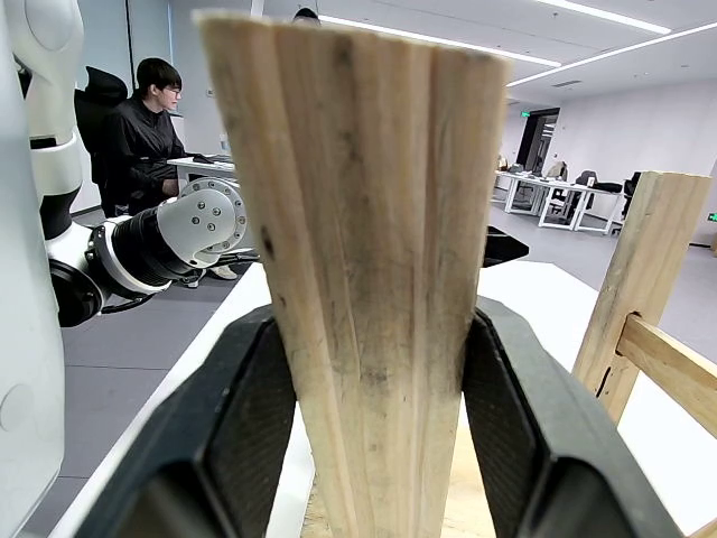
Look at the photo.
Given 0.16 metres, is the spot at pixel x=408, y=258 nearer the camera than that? yes
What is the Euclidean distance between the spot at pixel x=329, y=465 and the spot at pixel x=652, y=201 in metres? 0.181
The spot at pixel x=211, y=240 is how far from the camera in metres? 0.254
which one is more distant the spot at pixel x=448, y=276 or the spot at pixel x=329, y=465 spot at pixel x=329, y=465
